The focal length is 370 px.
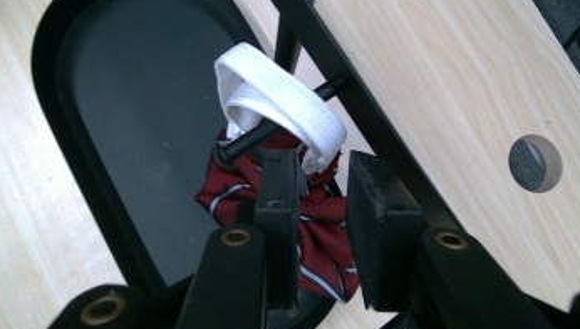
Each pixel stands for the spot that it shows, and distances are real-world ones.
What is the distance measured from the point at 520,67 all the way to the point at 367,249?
321 mm

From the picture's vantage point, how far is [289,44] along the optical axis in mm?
151

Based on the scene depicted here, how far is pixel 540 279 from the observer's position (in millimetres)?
301

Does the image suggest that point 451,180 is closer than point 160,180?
No

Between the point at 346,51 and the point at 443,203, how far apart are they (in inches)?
9.78

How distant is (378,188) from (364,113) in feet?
0.100

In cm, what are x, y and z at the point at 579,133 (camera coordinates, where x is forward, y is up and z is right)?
(32.0, 2.7, 25.4)

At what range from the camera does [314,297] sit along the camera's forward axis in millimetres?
275

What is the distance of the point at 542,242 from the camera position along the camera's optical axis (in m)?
0.305

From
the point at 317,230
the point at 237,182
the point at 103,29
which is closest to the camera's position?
the point at 317,230

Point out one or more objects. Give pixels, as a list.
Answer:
- peg (267, 131)

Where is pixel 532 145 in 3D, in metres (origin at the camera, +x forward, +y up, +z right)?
(0.316, 0.017, 0.210)

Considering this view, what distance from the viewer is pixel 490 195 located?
304mm

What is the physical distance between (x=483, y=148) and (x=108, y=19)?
32.5 centimetres

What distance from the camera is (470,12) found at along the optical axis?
0.321m

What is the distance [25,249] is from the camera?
26.0 centimetres

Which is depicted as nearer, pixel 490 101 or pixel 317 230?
pixel 317 230

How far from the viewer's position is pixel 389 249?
7.4 centimetres
